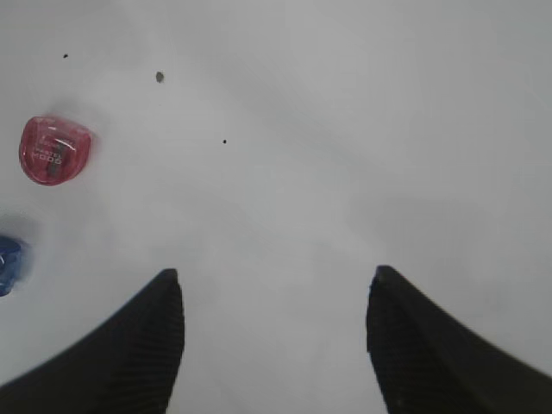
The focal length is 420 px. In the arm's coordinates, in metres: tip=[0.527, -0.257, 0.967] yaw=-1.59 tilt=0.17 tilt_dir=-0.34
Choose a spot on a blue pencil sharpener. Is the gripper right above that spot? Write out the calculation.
Blue pencil sharpener: pixel (10, 249)
Spot straight below the gripper: (255, 158)
Gap right in the image ≈ -0.159 m
Gap up in the image ≈ -0.055 m
Image right, in the arm's axes = (cos(yaw), sin(yaw)) = (cos(-1.59), sin(-1.59)) = (-0.019, -1.000)
Image up, in the arm's axes = (-sin(yaw), cos(yaw)) = (1.000, -0.019)
Move = gap right × image right + gap up × image up = -0.159 × (-0.019, -1.000) + (-0.055) × (1.000, -0.019) = (-0.052, 0.160) m
Goal = tip + move = (0.527, -0.257) + (-0.052, 0.160) = (0.475, -0.097) m
Distance to move = √((-0.052)² + 0.160²) = 0.168 m
Lined up (within 0.02 m)? 0.168 ≥ 0.02, so no
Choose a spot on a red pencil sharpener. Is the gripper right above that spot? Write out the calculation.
Red pencil sharpener: pixel (54, 148)
Spot straight below the gripper: (255, 158)
Gap right in the image ≈ -0.123 m
Gap up in the image ≈ 0.011 m
Image right, in the arm's axes = (cos(yaw), sin(yaw)) = (cos(-1.59), sin(-1.59)) = (-0.019, -1.000)
Image up, in the arm's axes = (-sin(yaw), cos(yaw)) = (1.000, -0.019)
Move = gap right × image right + gap up × image up = -0.123 × (-0.019, -1.000) + 0.011 × (1.000, -0.019) = (0.013, 0.123) m
Goal = tip + move = (0.527, -0.257) + (0.013, 0.123) = (0.540, -0.134) m
Distance to move = √(0.013² + 0.123²) = 0.124 m
Lined up (within 0.02 m)? 0.124 ≥ 0.02, so no
